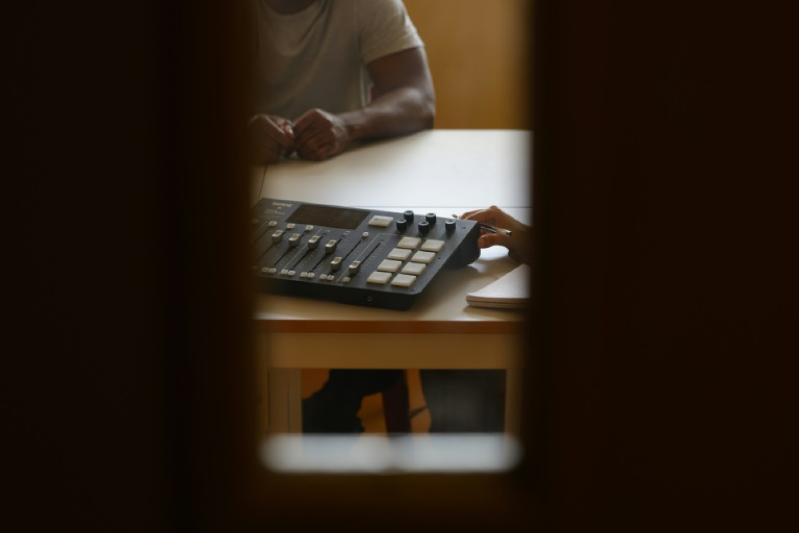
Q: What would a ruler say the audio mixer console at (355, 251) is, lengthwise? (Unit: centimeters)
A: The overall length of the audio mixer console at (355, 251) works out to 35 cm.
Q: Width across the pen in hand at (492, 228), please. (Unit: centimeters)
A: To grasp the pen in hand at (492, 228), the gripper must open about 1 cm.
Q: Estimate how far from the lens the wooden table at (440, 305) is. (Unit: centimeters)
A: The camera sees the wooden table at (440, 305) at a depth of 203 cm.
